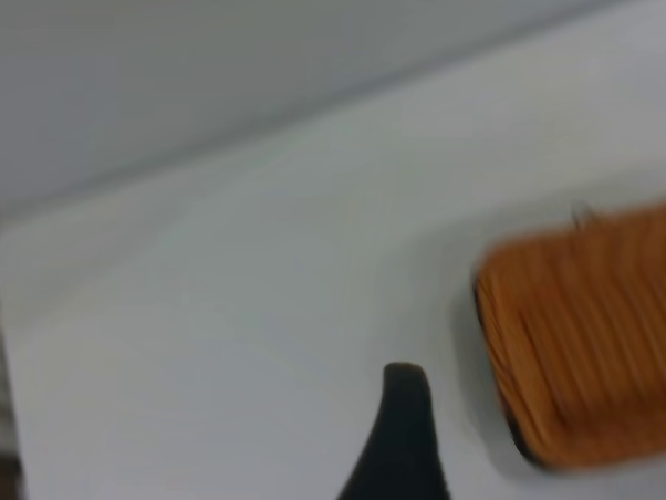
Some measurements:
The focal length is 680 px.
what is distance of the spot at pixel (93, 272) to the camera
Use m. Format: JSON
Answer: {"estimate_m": 0.762}
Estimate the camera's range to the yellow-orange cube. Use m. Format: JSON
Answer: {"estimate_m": null}
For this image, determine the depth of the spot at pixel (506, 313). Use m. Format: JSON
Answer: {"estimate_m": 0.611}
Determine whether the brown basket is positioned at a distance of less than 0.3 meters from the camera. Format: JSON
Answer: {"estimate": false}
